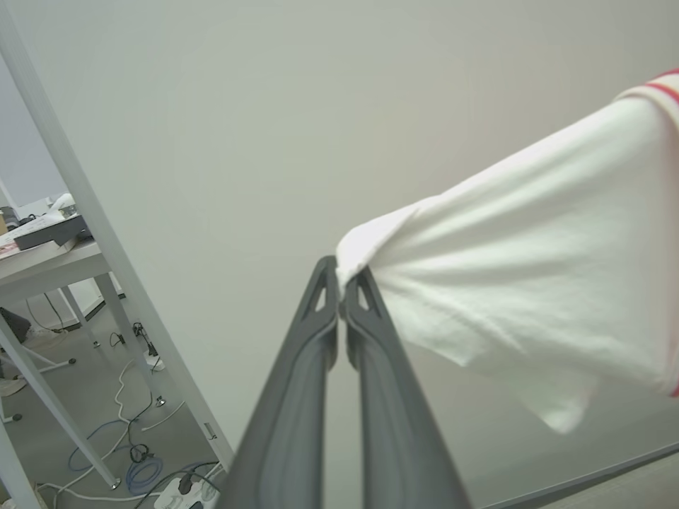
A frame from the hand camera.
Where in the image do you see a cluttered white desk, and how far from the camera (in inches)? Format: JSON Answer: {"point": [3, 262], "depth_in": 19.7}
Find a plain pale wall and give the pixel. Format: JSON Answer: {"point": [300, 105]}
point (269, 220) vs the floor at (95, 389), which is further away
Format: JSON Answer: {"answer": "floor at (95, 389)"}
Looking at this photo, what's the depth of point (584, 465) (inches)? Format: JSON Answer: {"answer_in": 21.7}
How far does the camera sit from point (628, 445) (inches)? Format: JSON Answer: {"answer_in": 21.4}
